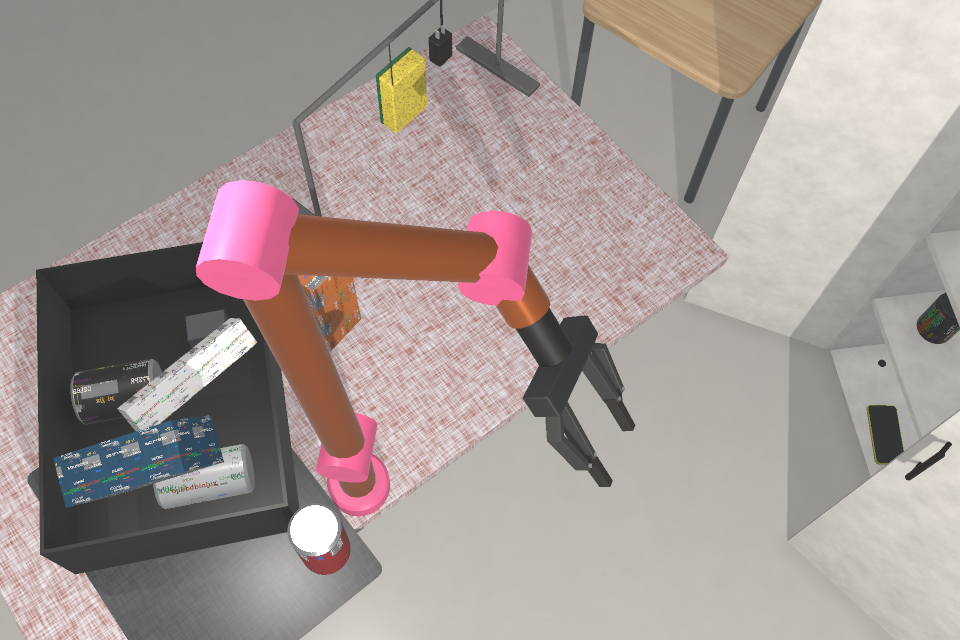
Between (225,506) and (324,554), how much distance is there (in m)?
0.210

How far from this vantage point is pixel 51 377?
1313 mm

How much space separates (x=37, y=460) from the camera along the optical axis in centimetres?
135.0

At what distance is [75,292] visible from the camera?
4.619ft

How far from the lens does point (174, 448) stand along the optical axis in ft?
3.792

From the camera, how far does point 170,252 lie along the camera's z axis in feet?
4.482

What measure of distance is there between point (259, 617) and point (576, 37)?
2040 mm

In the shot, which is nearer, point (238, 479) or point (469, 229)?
point (469, 229)

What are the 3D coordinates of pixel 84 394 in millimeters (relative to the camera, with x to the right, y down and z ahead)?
(-534, 101, 1313)

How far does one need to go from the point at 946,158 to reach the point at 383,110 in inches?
38.95

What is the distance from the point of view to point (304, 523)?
3.923 feet

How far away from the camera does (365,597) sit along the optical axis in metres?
2.114

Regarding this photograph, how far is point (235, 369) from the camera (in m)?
1.411

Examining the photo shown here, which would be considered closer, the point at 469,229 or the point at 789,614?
the point at 469,229

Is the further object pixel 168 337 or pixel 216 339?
pixel 168 337

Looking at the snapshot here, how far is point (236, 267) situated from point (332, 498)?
65.2 centimetres

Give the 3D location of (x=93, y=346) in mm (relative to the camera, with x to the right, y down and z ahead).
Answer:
(-566, 39, 1423)

